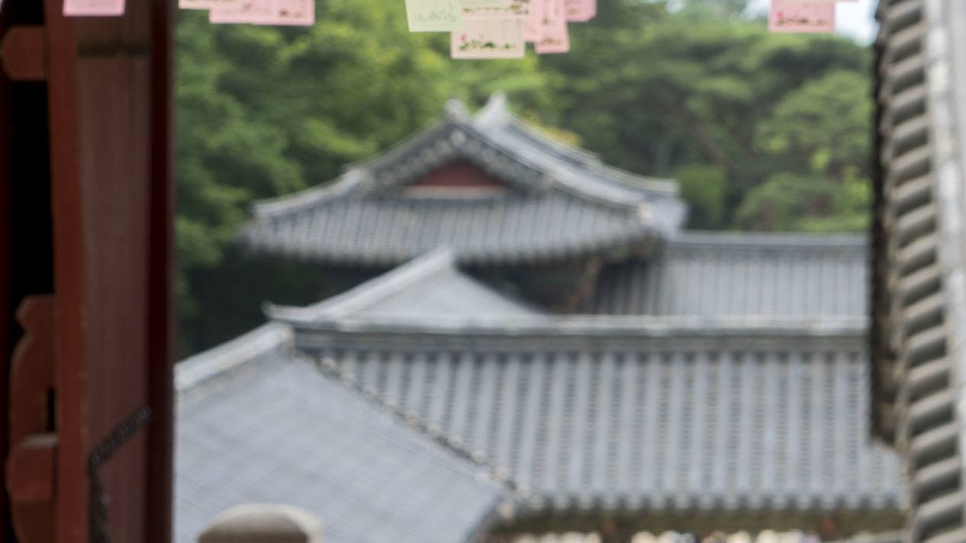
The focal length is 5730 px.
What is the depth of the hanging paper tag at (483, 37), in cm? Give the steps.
Endpoints: (450, 37), (524, 37)
Real span ≈ 7.2 cm
Span in pixels = 524 - 450 = 74 px
Distance = focal length × real span / span in pixels = 5730 × 7.2 / 74 = 557.5 cm
